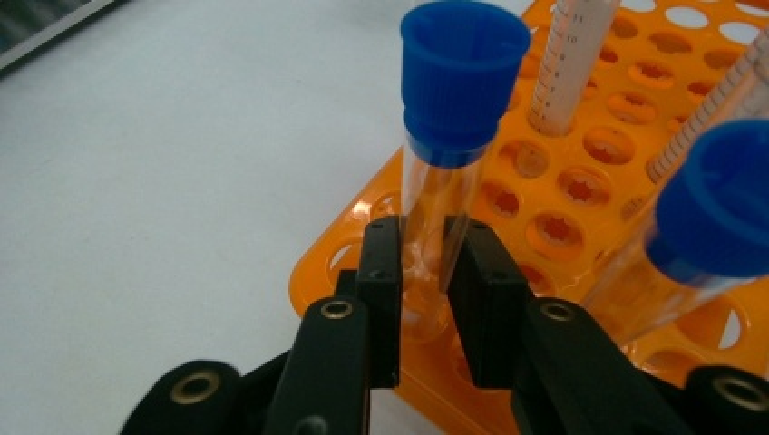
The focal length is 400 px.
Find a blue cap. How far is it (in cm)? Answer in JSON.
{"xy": [465, 38], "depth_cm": 4.7}
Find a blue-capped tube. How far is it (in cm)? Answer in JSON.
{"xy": [695, 252], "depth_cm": 4.8}
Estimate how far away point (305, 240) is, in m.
0.18
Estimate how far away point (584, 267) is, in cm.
11.8
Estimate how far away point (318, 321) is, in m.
0.07
